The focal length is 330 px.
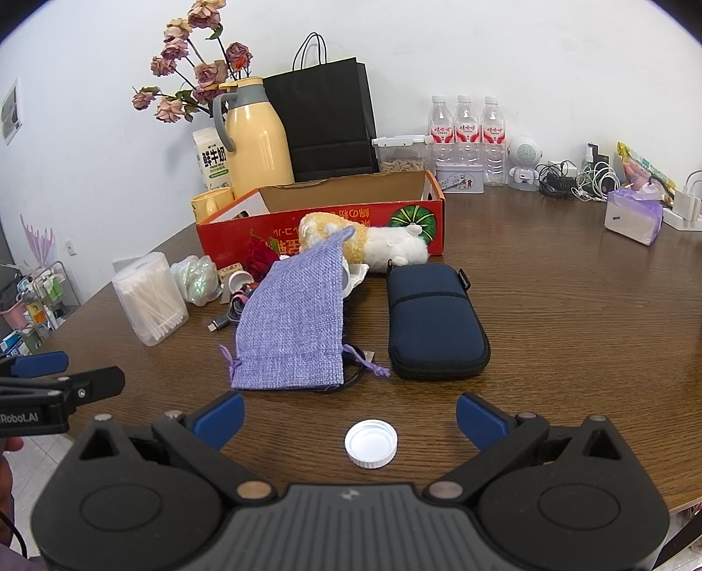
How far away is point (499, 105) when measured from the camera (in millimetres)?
616

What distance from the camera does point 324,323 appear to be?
0.750ft

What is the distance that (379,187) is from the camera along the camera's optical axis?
0.557m

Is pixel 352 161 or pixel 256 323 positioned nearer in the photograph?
pixel 256 323

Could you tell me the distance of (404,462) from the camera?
0.173 m

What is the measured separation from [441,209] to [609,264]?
0.247m

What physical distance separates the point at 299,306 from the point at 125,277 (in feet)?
0.641

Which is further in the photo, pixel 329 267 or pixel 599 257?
pixel 599 257

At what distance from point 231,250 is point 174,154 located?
76.4cm

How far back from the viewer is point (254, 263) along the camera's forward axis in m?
0.338

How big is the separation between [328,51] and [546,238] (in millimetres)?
687

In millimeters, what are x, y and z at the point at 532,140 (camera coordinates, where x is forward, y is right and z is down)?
(605, 429, -419)

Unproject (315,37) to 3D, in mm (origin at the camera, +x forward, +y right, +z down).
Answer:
(601, -94, -709)

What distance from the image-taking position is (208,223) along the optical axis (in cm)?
42.8

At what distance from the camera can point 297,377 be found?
224mm

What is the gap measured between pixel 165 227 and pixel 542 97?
1272 mm

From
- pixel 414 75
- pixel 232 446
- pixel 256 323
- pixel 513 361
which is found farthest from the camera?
pixel 414 75

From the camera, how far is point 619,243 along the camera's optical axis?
1.257 feet

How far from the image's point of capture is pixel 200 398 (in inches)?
9.28

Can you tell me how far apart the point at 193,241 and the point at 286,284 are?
0.472 m

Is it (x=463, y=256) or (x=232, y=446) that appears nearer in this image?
(x=232, y=446)

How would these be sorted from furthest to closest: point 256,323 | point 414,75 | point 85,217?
point 85,217, point 414,75, point 256,323

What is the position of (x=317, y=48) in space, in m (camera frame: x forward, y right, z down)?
(0.621, -0.088, -0.683)
